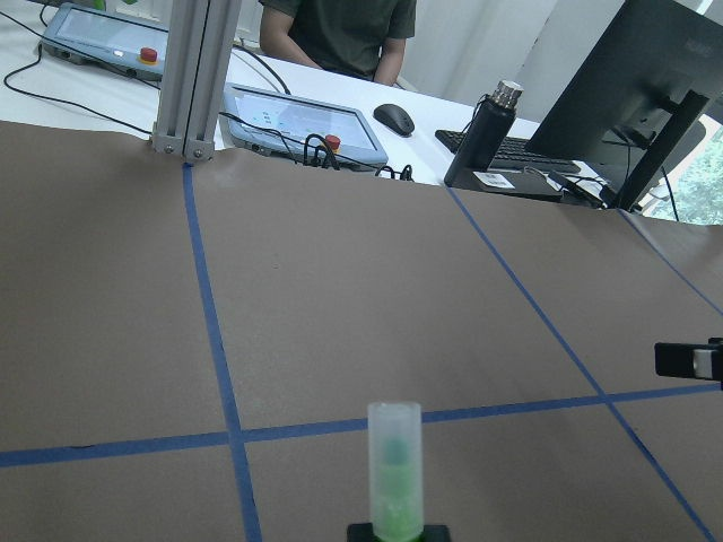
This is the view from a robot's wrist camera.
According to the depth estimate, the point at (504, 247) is 73.6 cm from the camera.
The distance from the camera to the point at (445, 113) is 143.1 cm.
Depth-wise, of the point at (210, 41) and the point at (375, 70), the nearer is the point at (210, 41).
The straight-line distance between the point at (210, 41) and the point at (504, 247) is 45.4 cm.
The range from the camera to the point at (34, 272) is 42.0 cm.
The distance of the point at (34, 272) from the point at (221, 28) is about 30.0 cm.
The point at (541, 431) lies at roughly 48.8 cm from the camera.
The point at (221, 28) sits 53.5 cm from the camera.
